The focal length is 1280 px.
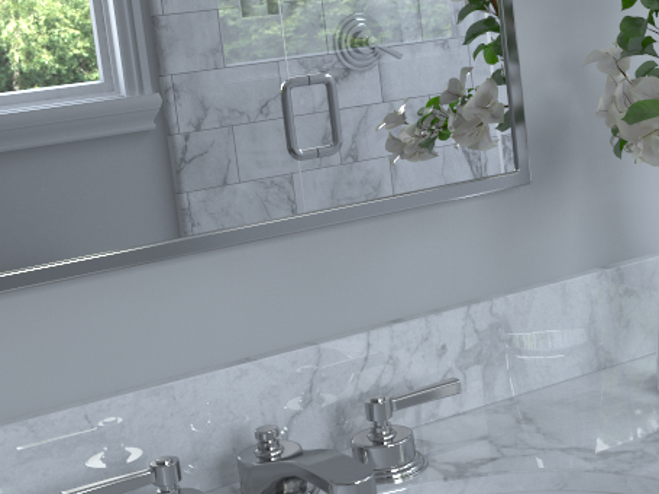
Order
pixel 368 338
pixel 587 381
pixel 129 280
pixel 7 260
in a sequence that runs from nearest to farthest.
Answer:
pixel 7 260, pixel 129 280, pixel 368 338, pixel 587 381

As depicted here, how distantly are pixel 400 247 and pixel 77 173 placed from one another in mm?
344

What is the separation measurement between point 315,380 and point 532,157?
34 cm

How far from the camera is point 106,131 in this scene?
1126mm

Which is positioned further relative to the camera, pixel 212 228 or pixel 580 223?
pixel 580 223

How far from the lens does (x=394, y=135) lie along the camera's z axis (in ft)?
4.11

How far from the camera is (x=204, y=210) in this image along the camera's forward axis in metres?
1.17

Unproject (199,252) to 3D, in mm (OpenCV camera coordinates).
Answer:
(-116, 4, 1174)

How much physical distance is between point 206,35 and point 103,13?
94 millimetres

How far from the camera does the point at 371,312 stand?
1.29m

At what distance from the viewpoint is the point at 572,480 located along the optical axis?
3.74 feet

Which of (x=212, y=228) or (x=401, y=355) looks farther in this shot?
(x=401, y=355)

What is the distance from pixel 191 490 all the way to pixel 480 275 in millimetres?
390

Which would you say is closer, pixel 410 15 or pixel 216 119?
pixel 216 119

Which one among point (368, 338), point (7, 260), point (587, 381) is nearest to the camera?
point (7, 260)

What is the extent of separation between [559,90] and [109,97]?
50 cm

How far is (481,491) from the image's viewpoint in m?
1.16

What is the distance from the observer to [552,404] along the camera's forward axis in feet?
4.33

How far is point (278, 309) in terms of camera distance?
1.25 meters

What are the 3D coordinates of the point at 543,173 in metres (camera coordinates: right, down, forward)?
(0.23, -0.08, 1.37)

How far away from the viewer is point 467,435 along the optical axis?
49.8 inches

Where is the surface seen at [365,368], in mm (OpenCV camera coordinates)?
(36, 119, 1274)

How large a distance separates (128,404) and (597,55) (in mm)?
577
